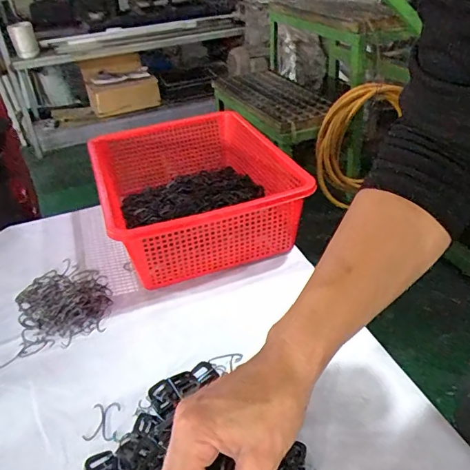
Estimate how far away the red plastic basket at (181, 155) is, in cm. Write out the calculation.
Opposite edges: (104, 226), (315, 179)
True span ~ 34.6 cm
Span in the image = sqrt((315 - 104)**2 + (226 - 179)**2) = 216 px
Focal length ~ 450 px
Depth = focal length * true span / span in the image = 450 * 34.6 / 216 = 72.1 cm
